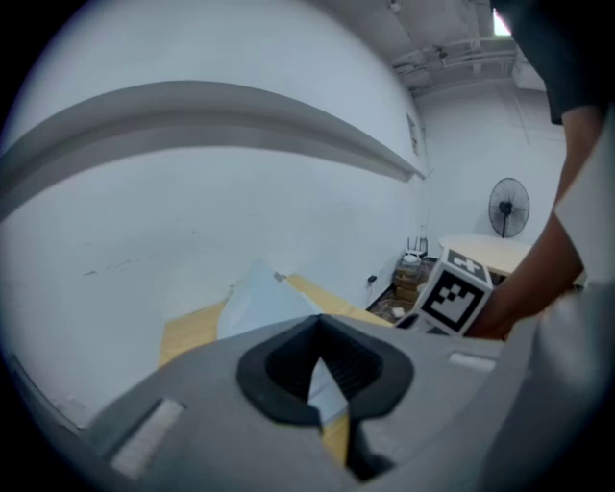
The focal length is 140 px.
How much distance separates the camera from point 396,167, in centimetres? Close to 150.7cm.
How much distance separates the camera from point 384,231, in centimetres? Close to 139.0cm.
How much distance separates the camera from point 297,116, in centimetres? Close to 57.7cm.
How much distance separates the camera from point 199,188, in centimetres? Close to 44.6cm.
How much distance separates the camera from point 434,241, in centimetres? Close to 216.8cm.
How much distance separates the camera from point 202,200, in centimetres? Close to 46.0cm.
